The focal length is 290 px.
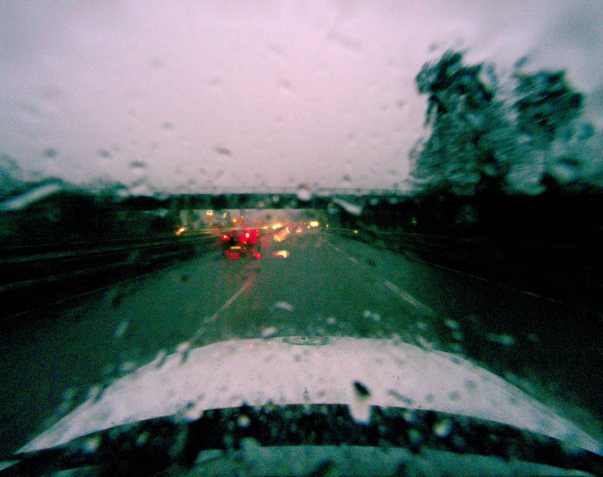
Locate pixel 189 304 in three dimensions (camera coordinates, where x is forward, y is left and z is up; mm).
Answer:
(5930, 2216, -1291)

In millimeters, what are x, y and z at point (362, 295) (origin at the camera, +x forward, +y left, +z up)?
(6450, -1327, -1211)

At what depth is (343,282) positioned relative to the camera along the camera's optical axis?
7.83m

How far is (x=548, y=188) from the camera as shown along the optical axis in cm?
3443

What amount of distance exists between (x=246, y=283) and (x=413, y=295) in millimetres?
4072

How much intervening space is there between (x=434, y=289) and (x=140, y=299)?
6589 mm

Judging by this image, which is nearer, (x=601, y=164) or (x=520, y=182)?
(x=601, y=164)

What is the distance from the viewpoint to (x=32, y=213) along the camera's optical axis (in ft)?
133

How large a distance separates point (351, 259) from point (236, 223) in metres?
5.58

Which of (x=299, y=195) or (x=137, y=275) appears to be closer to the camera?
(x=137, y=275)

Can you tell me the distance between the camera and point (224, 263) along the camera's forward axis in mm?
13738

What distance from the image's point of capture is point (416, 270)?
389 inches

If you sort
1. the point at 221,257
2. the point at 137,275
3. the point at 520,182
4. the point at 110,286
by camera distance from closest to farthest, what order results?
1. the point at 110,286
2. the point at 137,275
3. the point at 221,257
4. the point at 520,182

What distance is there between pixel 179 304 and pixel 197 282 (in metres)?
2.17

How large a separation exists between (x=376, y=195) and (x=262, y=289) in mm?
44543

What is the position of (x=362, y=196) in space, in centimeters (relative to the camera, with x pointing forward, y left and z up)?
(4857, -1006, 693)

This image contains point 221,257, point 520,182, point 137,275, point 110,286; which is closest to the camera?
point 110,286

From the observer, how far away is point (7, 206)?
39844 mm

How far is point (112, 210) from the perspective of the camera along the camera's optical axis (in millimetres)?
51512

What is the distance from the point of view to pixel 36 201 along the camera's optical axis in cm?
4257

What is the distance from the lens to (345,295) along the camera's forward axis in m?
6.40

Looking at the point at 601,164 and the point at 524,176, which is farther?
the point at 524,176

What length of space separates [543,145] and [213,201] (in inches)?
1814
